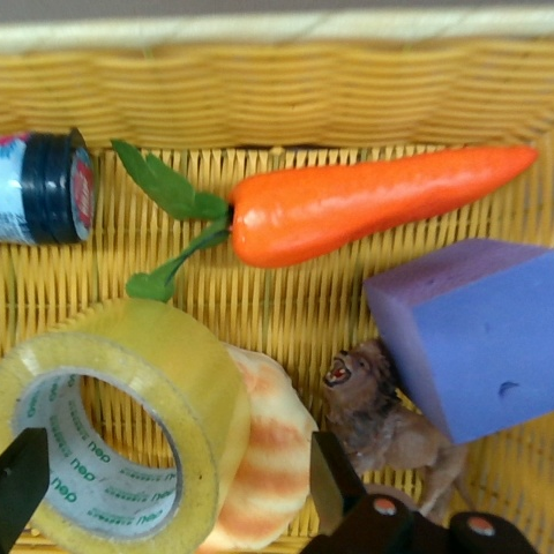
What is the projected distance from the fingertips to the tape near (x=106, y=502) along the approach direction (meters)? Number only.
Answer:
0.045
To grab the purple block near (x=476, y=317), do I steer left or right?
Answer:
right
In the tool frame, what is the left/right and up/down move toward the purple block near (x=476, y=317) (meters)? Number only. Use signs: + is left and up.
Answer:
[-0.112, +0.043]
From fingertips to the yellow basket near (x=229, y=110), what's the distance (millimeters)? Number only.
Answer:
133
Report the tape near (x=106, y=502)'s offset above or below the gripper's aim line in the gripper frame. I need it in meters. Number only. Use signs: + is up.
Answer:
-0.054
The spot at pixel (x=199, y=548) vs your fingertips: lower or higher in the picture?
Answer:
lower
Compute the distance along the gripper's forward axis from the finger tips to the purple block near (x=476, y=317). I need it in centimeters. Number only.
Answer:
1.1
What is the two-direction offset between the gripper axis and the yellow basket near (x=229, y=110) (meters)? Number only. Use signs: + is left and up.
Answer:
[-0.018, +0.127]
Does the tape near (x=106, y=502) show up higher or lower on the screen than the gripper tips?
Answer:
lower
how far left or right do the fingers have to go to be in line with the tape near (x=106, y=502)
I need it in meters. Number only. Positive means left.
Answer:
+0.040
